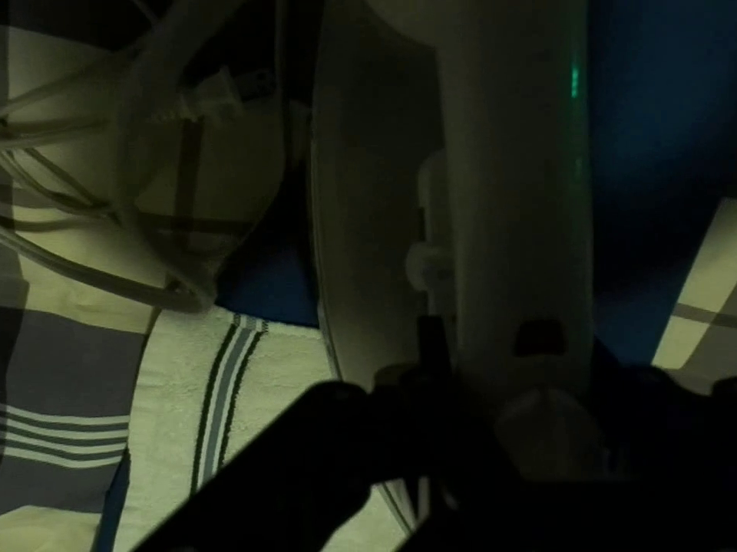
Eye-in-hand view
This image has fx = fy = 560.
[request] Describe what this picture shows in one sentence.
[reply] A dim wrist-camera view of dark gripper fingers in front of a pale appliance-like object with a small green light, with a white power cord and plug and striped fabric around it.
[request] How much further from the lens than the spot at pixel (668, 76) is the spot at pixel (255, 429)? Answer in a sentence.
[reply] Relative to the camera, the spot at pixel (255, 429) is deeper than the spot at pixel (668, 76) by 6.5 centimetres.
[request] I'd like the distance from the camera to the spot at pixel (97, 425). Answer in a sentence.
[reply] From the lens, the spot at pixel (97, 425) is about 35.1 centimetres away.
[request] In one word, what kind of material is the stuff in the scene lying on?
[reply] Fabric
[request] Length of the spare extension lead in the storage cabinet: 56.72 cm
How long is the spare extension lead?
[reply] 56.72 cm
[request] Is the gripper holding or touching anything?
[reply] Can't tell, too dark; its fingers overlap a pale device
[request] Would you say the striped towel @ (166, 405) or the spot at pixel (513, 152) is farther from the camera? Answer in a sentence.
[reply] In this photo, of the striped towel @ (166, 405) and the spot at pixel (513, 152), the more distant one is the striped towel @ (166, 405).
